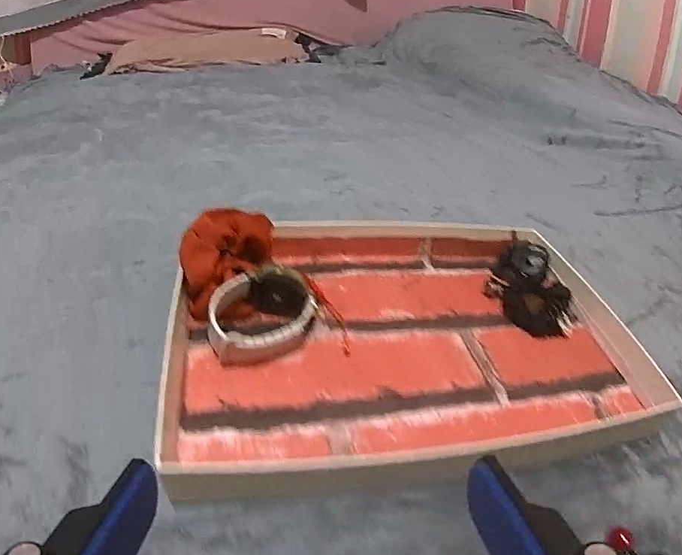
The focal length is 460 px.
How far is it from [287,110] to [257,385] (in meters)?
0.677

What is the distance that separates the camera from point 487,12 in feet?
5.037

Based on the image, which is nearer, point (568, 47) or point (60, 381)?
point (60, 381)

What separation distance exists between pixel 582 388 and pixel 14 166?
790 mm

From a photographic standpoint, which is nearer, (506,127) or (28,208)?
(28,208)

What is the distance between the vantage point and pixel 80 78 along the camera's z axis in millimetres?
1205

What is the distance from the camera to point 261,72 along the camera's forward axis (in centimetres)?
119.3

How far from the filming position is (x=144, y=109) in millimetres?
831

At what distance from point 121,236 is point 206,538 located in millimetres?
323

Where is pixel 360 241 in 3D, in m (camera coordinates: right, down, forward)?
(0.018, -0.033, 0.411)

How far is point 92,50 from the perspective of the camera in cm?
142.0

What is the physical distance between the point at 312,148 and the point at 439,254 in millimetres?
306

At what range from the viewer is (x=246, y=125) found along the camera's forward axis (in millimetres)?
738

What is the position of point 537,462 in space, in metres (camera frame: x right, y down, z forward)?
(0.116, 0.103, 0.236)

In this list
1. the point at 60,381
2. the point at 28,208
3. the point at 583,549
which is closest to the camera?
the point at 583,549

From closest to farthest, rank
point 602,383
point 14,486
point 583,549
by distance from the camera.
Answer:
point 583,549 → point 14,486 → point 602,383

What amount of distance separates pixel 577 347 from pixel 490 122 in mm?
708

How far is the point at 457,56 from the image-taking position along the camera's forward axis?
3.952 feet

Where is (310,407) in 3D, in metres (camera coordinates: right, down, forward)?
(-0.018, 0.076, 0.265)

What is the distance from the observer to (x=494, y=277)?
38.6 centimetres

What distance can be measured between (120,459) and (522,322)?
0.303 meters

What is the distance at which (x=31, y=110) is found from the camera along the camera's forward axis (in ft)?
2.890
